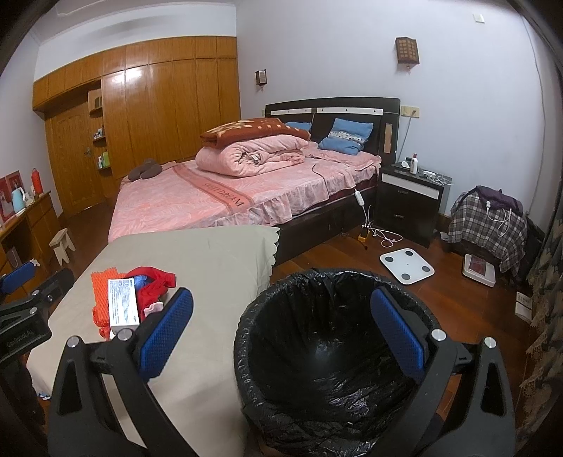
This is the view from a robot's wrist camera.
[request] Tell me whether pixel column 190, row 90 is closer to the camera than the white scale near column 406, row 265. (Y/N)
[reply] N.
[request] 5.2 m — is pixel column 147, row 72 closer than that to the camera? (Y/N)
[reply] Y.
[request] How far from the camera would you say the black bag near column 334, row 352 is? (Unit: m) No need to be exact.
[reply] That's 0.40 m.
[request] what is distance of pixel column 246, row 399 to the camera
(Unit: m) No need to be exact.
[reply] Looks like 0.20 m.
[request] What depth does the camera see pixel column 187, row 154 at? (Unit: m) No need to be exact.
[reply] 3.09 m.
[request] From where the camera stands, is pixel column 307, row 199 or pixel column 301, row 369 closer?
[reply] The nearer one is pixel column 301, row 369.
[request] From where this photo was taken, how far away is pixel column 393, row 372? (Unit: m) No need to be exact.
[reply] Approximately 0.30 m.
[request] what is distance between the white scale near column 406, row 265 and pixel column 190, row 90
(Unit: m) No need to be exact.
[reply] That's roughly 3.60 m.
